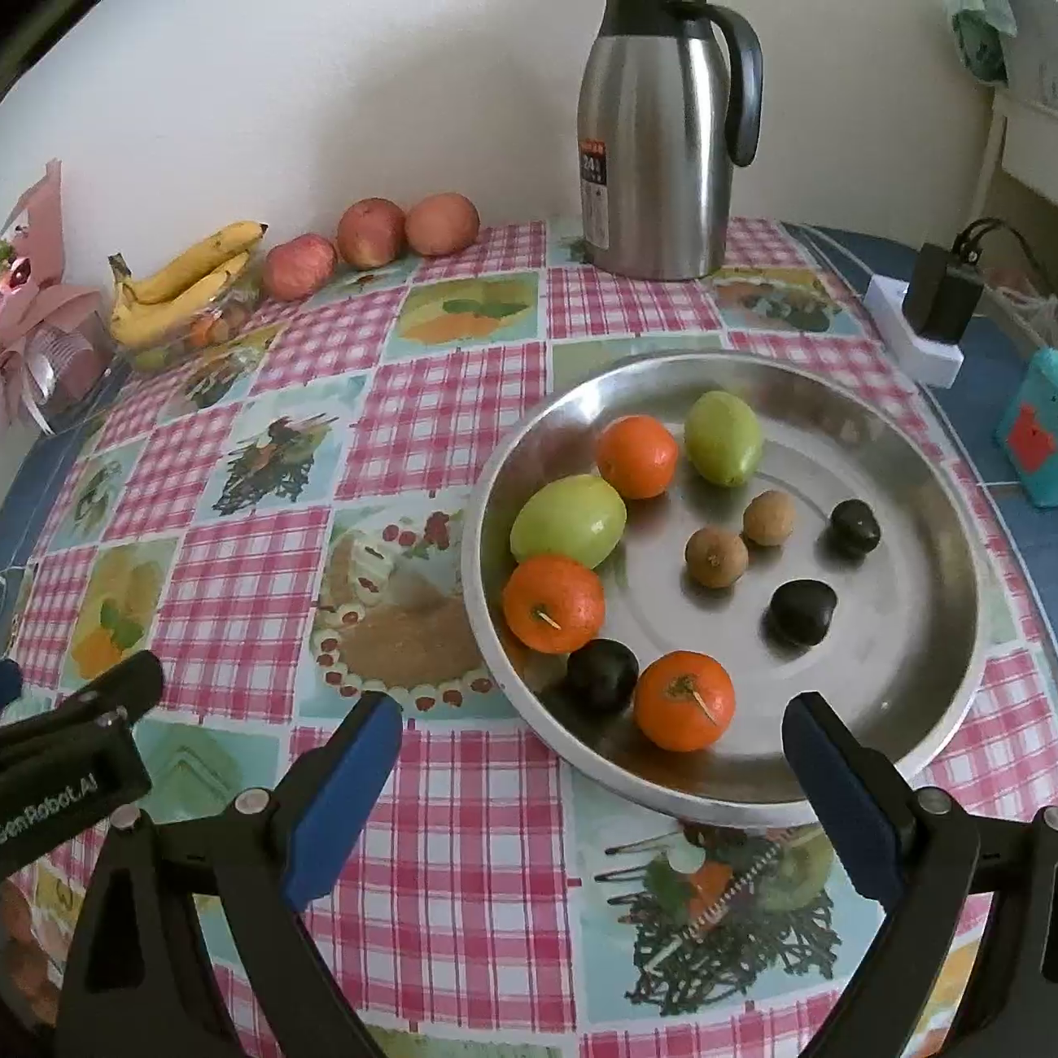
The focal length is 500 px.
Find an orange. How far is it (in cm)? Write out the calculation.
Pixel: (633, 449)
Edge pixels: (607, 426), (667, 486)
Apparent size = sqrt((667 - 607)^2 + (486 - 426)^2) = 85 px
Physical size ≈ 3.9 cm
Distance from the camera = focal length * physical size / apparent size = 500 * 3.9 / 85 = 22.9 cm
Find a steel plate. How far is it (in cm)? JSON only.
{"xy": [900, 659], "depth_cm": 18.8}
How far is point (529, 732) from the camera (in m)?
0.189
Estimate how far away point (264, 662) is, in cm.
20.5
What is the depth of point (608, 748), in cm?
16.5
